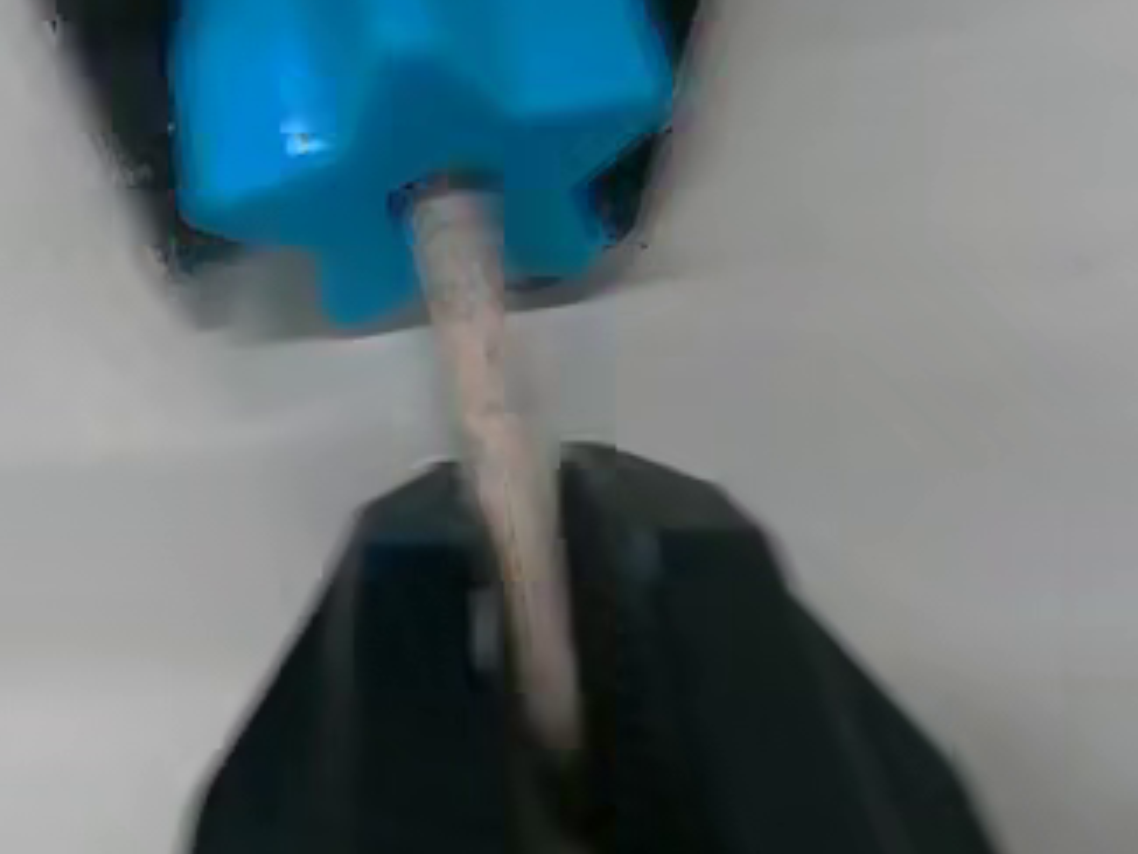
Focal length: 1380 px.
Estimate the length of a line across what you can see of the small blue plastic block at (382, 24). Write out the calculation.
Real size ~ 3.3 cm
Opposite edges: (176, 24), (653, 24)
Size in pixels = 653 - 176 = 477 px
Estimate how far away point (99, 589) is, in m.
0.100
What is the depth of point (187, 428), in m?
0.105
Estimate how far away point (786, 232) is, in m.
0.112
